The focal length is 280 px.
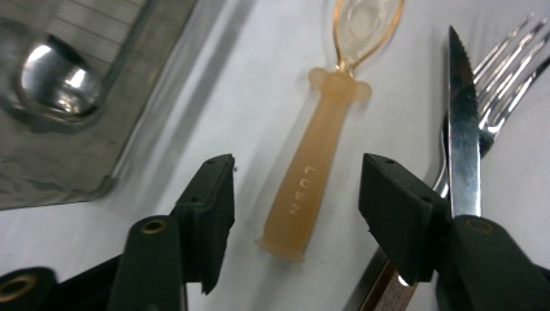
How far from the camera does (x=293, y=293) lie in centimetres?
12.0

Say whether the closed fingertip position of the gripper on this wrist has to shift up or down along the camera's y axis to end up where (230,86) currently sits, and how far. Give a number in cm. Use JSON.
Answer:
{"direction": "up", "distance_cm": 3.9}

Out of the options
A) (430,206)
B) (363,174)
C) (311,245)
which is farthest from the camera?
(311,245)

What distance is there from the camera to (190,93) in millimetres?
129

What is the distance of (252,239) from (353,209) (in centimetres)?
4.6

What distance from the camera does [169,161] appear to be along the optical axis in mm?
126

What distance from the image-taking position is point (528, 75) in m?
0.127

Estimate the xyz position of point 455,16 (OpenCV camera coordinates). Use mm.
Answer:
(85, -66, 131)

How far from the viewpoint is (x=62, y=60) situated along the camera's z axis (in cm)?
12.5

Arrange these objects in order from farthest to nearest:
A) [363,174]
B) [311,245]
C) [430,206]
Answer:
[311,245], [363,174], [430,206]

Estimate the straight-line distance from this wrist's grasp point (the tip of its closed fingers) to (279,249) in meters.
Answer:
0.032

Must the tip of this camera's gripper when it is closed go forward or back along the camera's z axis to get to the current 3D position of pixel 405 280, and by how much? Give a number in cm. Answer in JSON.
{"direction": "back", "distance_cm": 4.0}

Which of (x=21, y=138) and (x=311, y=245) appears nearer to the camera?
(x=21, y=138)

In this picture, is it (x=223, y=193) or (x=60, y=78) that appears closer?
(x=223, y=193)

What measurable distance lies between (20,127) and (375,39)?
0.444 feet

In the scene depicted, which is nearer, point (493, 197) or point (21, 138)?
point (21, 138)

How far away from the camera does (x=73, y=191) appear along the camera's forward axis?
0.104 m

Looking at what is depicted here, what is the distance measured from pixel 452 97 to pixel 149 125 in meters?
0.134

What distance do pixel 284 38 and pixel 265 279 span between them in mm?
109

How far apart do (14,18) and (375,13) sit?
0.545ft

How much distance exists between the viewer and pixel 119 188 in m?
0.125

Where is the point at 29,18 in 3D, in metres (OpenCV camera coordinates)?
(-0.114, -0.063, 0.129)

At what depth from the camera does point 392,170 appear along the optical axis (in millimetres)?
85

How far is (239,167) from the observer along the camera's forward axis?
125mm

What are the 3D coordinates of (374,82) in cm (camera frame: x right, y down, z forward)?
(4.5, -3.4, 12.8)

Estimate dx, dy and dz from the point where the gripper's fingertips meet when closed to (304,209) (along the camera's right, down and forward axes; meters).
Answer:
(0.003, 0.015, 0.006)
